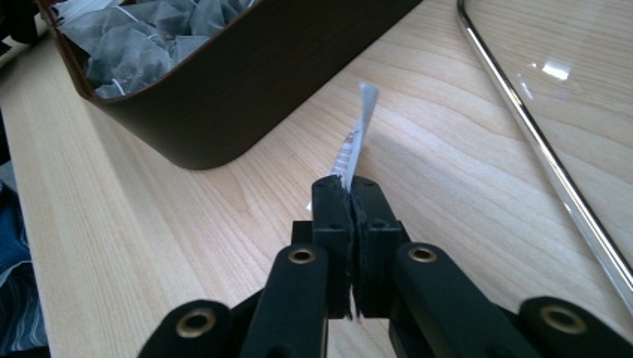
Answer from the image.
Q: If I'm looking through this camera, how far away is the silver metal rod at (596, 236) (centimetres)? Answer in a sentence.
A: In this image, the depth of the silver metal rod at (596, 236) is roughly 11.5 centimetres.
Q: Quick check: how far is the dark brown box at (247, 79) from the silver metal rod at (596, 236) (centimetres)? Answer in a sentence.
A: The vector from the dark brown box at (247, 79) to the silver metal rod at (596, 236) has a length of 15.6 centimetres.
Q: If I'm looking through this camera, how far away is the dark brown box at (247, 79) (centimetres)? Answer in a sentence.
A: The dark brown box at (247, 79) lies at roughly 15.7 centimetres from the camera.
